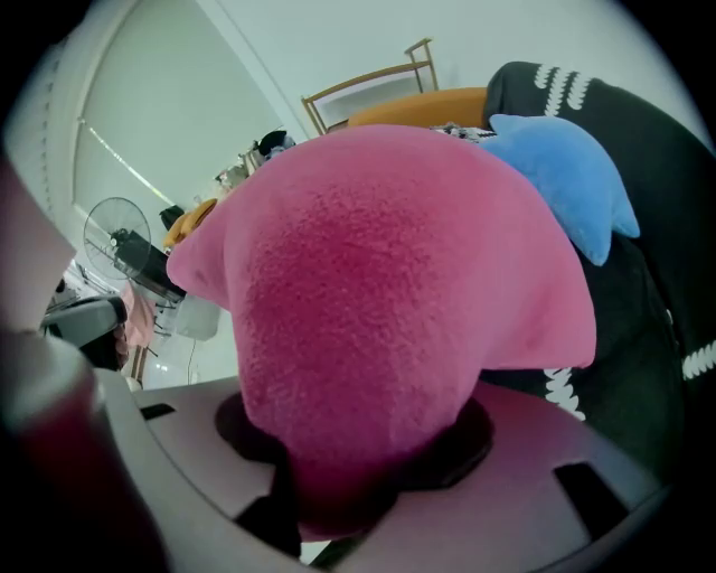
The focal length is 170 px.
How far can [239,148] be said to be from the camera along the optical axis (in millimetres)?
1025

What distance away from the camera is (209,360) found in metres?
0.92

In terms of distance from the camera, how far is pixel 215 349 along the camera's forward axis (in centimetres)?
95.1

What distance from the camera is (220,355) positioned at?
909 mm

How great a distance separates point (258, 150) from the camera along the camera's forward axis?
39.89 inches

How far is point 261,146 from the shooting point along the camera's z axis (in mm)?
995
